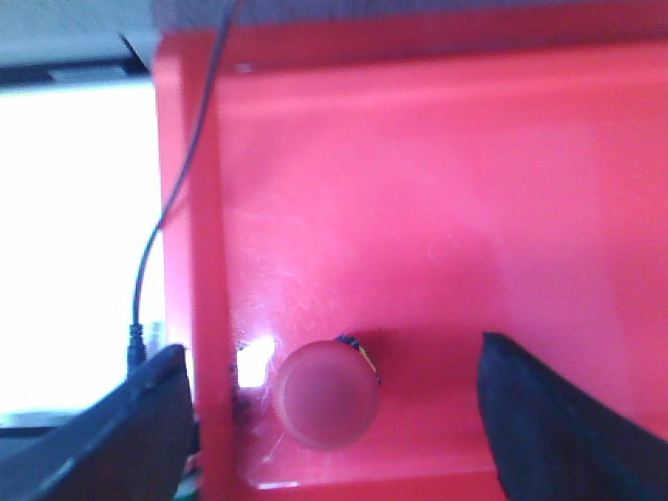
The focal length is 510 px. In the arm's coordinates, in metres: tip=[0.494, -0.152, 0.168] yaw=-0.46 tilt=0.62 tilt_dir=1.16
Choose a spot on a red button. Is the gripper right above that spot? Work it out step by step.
Red button: pixel (326, 392)
Going straight down, the gripper lands at: (347, 377)
Offset right in the image: about -0.008 m
Offset up in the image: about -0.005 m
Image right, in the arm's axes = (cos(yaw), sin(yaw)) = (cos(-0.46), sin(-0.46)) = (0.896, -0.444)
Image up, in the arm's axes = (-sin(yaw), cos(yaw)) = (0.444, 0.896)
Move = offset right * image right + offset up * image up = -0.008 * (0.896, -0.444) + (-0.005) * (0.444, 0.896) = (-0.009, -0.001) m
Target = tip + move = (0.494, -0.152) + (-0.009, -0.001) = (0.485, -0.153) m
Length of the move = sqrt((-0.009)^2 + (-0.001)^2) = 0.009 m
Lined up (within 0.02 m)? 0.009 < 0.02, so yes
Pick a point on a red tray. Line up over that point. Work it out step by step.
Red tray: pixel (439, 208)
Going straight down, the gripper lands at: (347, 377)
Offset right in the image: about 0.052 m
Offset up in the image: about 0.085 m
Image right, in the arm's axes = (cos(yaw), sin(yaw)) = (cos(-0.46), sin(-0.46)) = (0.896, -0.444)
Image up, in the arm's axes = (-sin(yaw), cos(yaw)) = (0.444, 0.896)
Move = offset right * image right + offset up * image up = 0.052 * (0.896, -0.444) + 0.085 * (0.444, 0.896) = (0.084, 0.053) m
Target = tip + move = (0.494, -0.152) + (0.084, 0.053) = (0.578, -0.099) m
Length of the move = sqrt(0.084^2 + 0.053^2) = 0.099 m
Lined up to begin with (within 0.02 m)? 0.099 >= 0.02, so no
